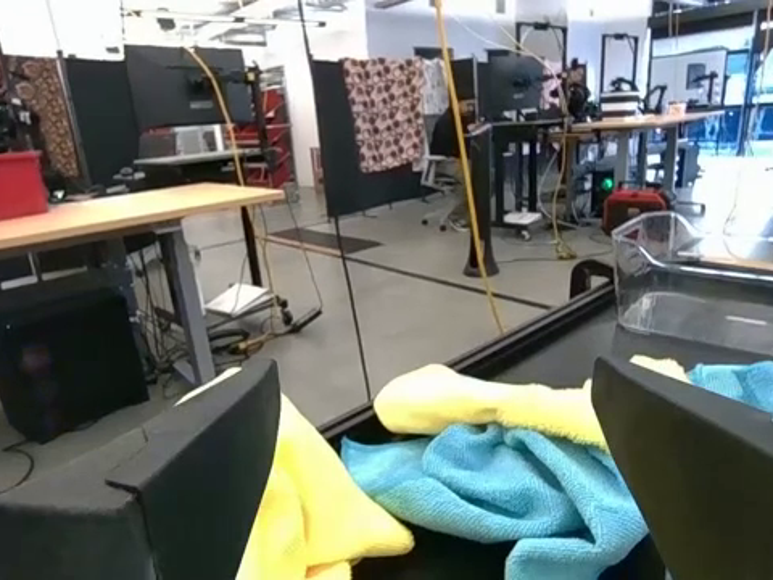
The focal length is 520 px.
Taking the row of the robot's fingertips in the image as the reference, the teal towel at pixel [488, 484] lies below it.
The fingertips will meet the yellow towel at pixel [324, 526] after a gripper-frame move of 4.5 cm to the left, 16.1 cm down and 12.8 cm forward.
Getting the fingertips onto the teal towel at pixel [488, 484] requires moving 4.9 cm to the right, 15.4 cm down and 15.4 cm forward.
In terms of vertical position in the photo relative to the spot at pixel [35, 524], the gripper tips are further up.
